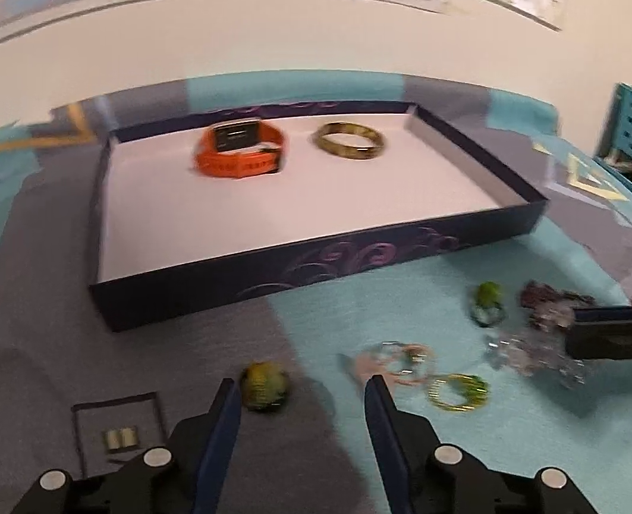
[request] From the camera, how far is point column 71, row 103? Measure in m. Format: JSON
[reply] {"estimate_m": 0.28}
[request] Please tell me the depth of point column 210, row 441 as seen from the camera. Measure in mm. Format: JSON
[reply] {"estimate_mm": 79}
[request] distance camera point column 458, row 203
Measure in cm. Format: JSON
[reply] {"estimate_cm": 27}
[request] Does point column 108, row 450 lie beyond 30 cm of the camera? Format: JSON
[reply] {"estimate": false}
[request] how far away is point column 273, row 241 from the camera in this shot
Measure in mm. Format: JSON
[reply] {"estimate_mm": 209}
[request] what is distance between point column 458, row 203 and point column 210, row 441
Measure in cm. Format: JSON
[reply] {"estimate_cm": 25}
